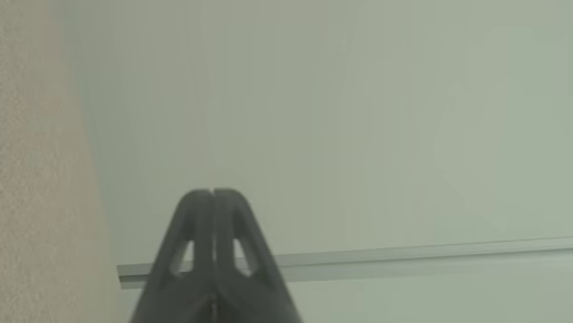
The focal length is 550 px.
Prompt: How much is the distance from the spot at (312, 195) to the spot at (351, 290), in cm? Round it.
Response: approximately 24 cm

Prompt: Guess how far the spot at (453, 203) is from the lens. (in cm) Round it.
Response: approximately 95 cm

Prompt: Could you work out the distance between the spot at (468, 95) and the pale partition panel @ (456, 19), in cm? Round it.
Response: approximately 12 cm

Prompt: The pale partition panel @ (456, 19) — depth, in cm? Round it.
Response: approximately 79 cm

Prompt: What distance separates the spot at (312, 195) from the camera, in cm? Round it.
Response: approximately 93 cm

Prompt: Checking: how far is the spot at (561, 295) from my camera right now, in cm? Round it.
Response: approximately 106 cm

Prompt: How much distance separates the camera from the spot at (69, 263), in cm? Round it.
Response: approximately 39 cm

Prompt: Do you think the spot at (537, 257) or the spot at (468, 95) is closer to the camera?
Response: the spot at (468, 95)

